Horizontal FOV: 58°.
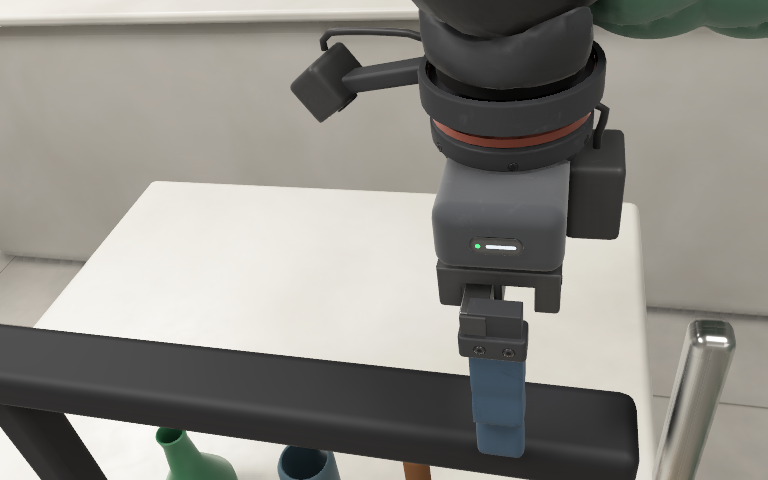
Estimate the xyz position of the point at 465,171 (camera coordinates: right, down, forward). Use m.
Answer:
(0.031, -0.026, 0.261)

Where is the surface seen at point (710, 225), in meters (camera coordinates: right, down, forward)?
(0.807, -0.036, 1.710)

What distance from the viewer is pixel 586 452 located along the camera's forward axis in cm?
32.2

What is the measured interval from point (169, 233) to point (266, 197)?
0.17 metres

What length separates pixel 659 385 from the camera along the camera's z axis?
173.0 centimetres

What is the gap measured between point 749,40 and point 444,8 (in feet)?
4.69

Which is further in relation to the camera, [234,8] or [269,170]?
[269,170]

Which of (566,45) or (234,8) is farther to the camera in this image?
(234,8)

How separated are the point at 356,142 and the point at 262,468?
1141 mm

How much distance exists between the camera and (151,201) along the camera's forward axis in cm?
121.1

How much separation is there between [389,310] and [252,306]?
19.6 cm

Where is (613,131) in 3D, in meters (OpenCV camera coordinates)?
(0.094, -0.044, 0.283)

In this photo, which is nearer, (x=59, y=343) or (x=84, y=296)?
(x=59, y=343)

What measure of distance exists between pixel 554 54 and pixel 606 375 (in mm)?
669

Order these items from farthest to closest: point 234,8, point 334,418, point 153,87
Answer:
1. point 153,87
2. point 234,8
3. point 334,418

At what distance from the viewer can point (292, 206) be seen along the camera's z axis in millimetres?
1152

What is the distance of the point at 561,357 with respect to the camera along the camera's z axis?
33.30 inches

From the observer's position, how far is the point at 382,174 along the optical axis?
1.84 metres

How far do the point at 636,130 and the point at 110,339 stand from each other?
1.43 m

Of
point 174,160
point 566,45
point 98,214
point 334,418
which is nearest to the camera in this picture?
point 566,45

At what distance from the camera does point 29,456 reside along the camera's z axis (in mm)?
472

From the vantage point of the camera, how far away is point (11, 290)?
2.30 m

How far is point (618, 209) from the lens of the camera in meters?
0.27
